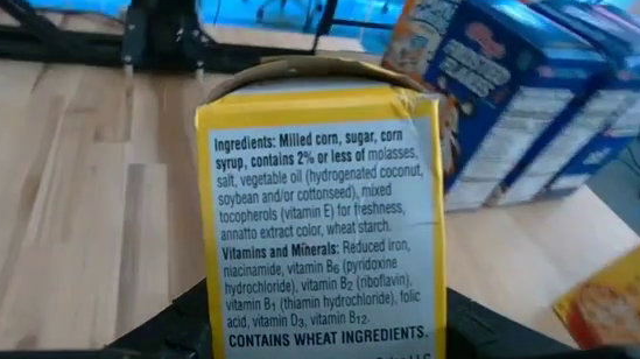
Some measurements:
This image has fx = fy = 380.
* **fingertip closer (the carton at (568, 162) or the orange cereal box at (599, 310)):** the orange cereal box
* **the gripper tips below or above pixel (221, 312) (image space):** above
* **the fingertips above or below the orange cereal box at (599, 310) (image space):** above
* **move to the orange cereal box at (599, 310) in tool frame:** right 163 mm; down 69 mm; forward 74 mm
